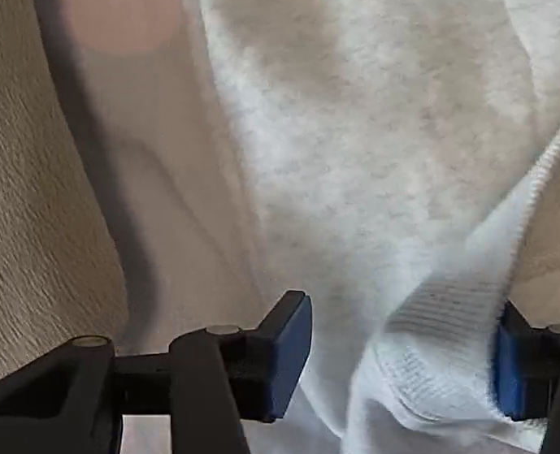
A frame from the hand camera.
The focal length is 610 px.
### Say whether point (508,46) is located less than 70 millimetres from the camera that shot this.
No.

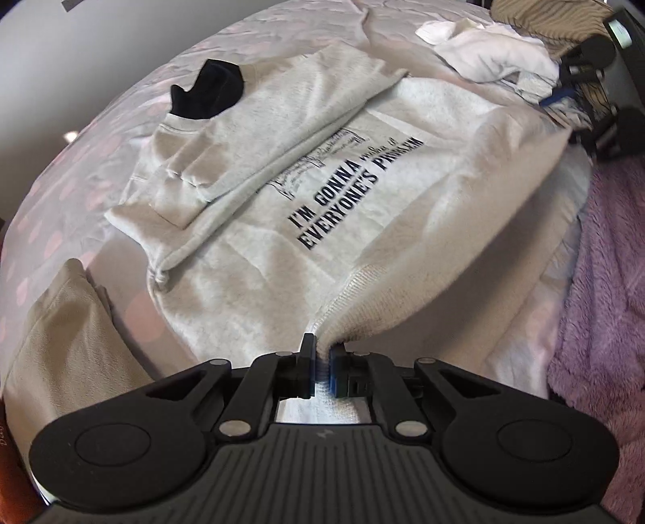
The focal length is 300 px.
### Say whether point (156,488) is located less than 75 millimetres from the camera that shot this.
Yes.

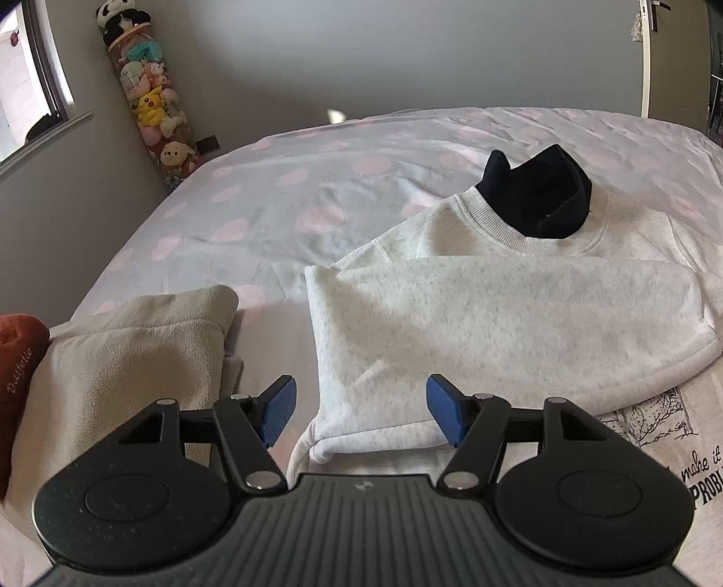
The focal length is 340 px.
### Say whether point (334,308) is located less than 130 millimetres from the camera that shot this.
No.

